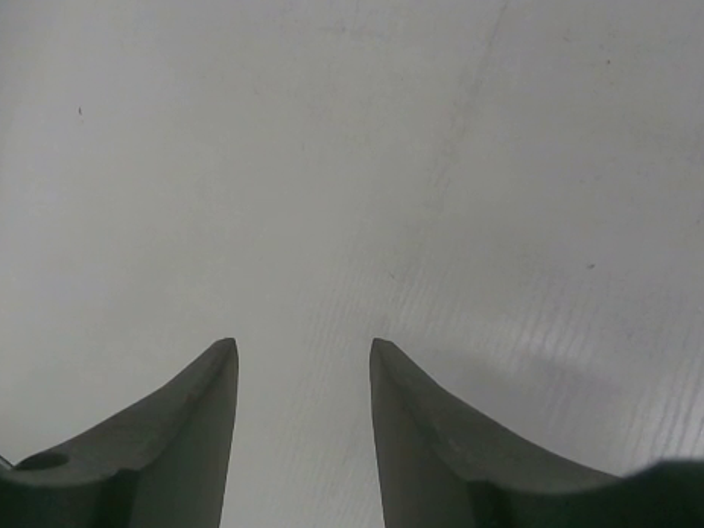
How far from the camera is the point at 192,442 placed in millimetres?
87

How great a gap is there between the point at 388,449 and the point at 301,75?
0.309m

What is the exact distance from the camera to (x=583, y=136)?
0.308m

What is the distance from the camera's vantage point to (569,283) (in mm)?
296

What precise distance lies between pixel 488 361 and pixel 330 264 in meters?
0.104

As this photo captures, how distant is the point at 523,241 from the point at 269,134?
0.558 ft

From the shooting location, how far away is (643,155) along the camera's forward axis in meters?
0.296

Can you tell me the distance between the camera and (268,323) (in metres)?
0.354

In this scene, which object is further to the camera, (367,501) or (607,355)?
(367,501)

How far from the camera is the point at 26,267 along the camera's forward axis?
445 millimetres

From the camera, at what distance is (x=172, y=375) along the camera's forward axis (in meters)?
0.374

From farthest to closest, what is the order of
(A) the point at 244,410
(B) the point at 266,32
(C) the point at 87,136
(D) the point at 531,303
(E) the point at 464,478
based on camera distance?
(C) the point at 87,136 → (B) the point at 266,32 → (A) the point at 244,410 → (D) the point at 531,303 → (E) the point at 464,478

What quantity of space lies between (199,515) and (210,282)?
289mm

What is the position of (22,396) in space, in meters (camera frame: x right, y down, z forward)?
(-0.249, 0.099, 0.424)

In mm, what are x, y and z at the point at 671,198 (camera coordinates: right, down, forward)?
(148, -31, 288)

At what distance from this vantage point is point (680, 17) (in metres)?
0.304

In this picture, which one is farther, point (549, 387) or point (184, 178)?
point (184, 178)

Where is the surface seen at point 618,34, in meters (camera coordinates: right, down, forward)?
(0.133, -0.116, 0.312)

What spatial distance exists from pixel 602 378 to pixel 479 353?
5.7cm

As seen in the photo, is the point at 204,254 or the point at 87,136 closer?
the point at 204,254

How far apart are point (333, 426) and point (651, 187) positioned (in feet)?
0.656

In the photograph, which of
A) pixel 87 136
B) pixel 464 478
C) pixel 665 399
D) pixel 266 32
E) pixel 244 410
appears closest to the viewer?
pixel 464 478

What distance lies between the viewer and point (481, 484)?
0.207 feet
